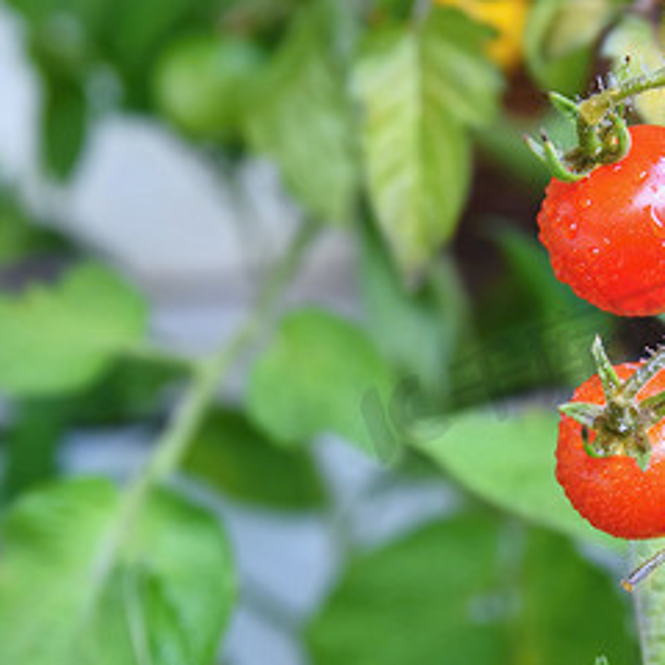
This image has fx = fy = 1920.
- The green leaf at pixel (x=422, y=128) is how far from the camera?
- 41.2cm.
- How broad is the green leaf at pixel (x=422, y=128)?
- 2.6cm.
